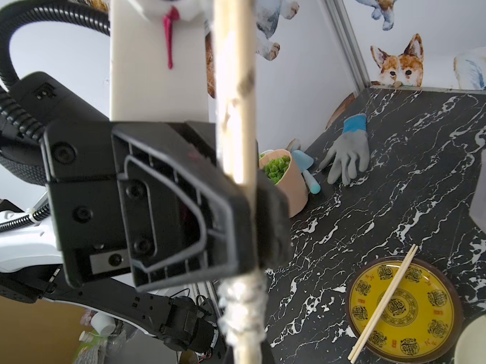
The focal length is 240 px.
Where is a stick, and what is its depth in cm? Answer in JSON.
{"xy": [376, 315], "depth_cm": 36.5}
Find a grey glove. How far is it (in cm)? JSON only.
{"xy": [350, 146], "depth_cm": 60.9}
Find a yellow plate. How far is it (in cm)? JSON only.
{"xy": [415, 333], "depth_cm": 34.0}
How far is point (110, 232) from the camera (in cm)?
10.9
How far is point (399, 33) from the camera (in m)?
0.577
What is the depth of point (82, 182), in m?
0.100
